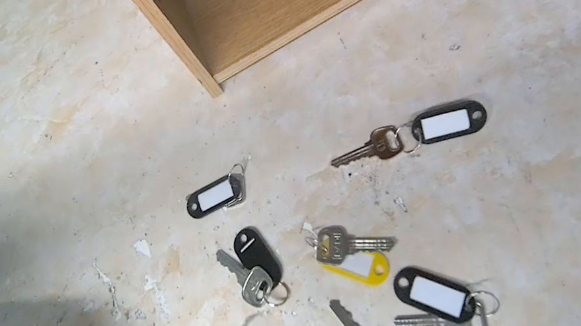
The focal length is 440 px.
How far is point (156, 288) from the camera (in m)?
0.353
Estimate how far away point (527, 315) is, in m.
0.258
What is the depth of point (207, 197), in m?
0.362
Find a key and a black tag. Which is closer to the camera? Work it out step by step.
Key: pixel (385, 144), depth: about 32.5 cm
Black tag: pixel (433, 293), depth: about 27.7 cm
Compare the depths: 27.7 < 32.5
Closer: black tag
